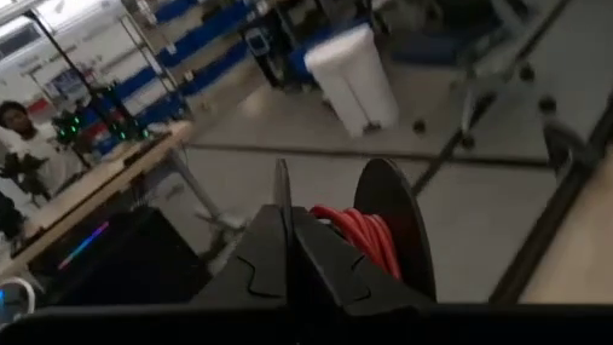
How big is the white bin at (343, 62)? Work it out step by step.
True size ≈ 63.0 cm
Edge pixels: (335, 37), (366, 127)
Apparent size = √((366 - 335)² + (127 - 37)²) = 95 px
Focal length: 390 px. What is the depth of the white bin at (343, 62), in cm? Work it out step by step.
Distance = focal length · true size / apparent size = 390 · 63.0 / 95 = 258.6 cm
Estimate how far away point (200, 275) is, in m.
2.023
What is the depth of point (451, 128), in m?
2.125
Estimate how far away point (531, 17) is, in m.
1.732
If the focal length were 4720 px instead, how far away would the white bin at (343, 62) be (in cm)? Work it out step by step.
Distance = focal length · true size / apparent size = 4720 · 63.0 / 95 = 3130.1 cm
